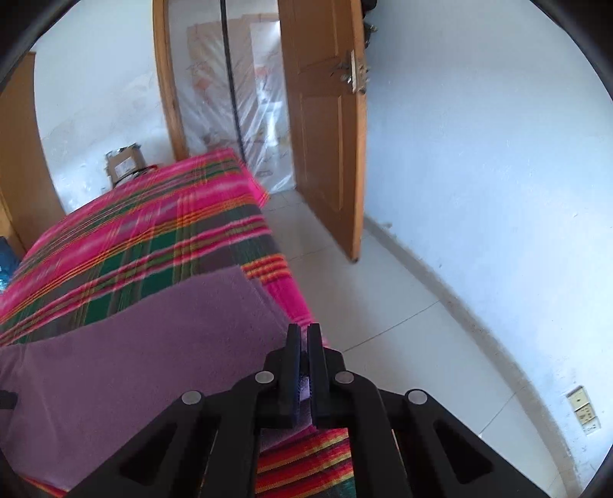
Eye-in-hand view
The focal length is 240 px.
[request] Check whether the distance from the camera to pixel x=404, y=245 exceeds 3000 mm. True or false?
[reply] false
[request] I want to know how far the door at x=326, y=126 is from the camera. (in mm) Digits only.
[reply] 980
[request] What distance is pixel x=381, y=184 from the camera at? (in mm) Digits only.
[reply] 1147
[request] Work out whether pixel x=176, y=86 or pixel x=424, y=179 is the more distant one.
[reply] pixel x=176, y=86
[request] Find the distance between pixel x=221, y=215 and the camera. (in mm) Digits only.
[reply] 263
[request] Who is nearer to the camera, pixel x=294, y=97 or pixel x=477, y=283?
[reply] pixel x=477, y=283
